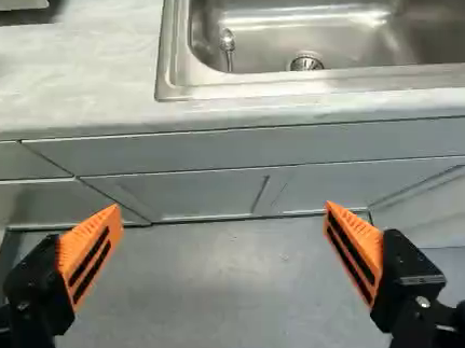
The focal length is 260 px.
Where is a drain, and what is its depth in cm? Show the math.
Position in the image: (302, 64)
Opposite edges: (290, 63), (322, 63)
Apparent size = 322 - 290 = 32 px
True size ≈ 7.1 cm
Depth = focal length * true size / apparent size = 260 * 7.1 / 32 = 57.7 cm
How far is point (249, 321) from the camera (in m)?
0.87
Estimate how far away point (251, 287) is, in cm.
91.6
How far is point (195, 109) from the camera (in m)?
0.36
